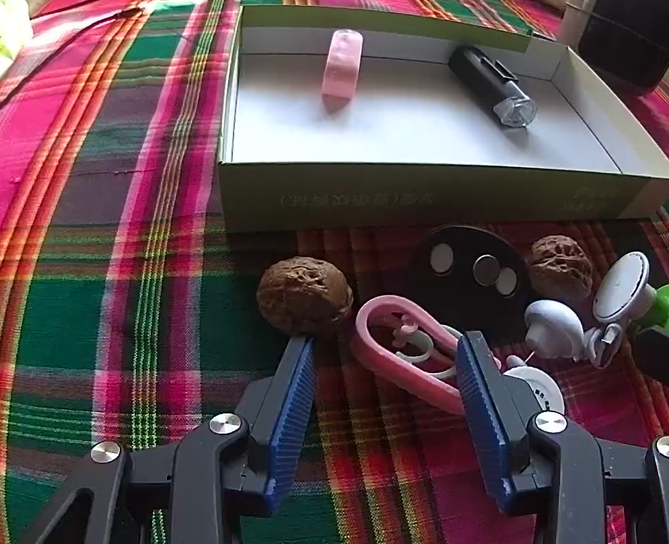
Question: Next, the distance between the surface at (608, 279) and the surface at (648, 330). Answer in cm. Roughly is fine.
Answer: 4

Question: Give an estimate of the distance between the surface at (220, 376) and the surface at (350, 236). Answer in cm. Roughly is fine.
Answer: 7

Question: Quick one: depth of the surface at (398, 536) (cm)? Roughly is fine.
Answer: 11

